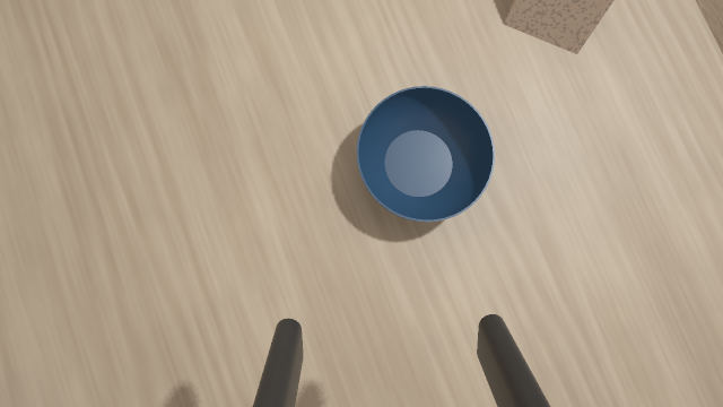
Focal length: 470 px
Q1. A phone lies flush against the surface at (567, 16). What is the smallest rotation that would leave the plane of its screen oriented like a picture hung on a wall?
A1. 34 degrees

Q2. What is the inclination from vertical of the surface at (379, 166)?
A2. 48 degrees

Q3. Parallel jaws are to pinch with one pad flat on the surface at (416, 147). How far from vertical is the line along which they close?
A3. 0 degrees

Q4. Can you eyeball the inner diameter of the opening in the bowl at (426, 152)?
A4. 8 centimeters

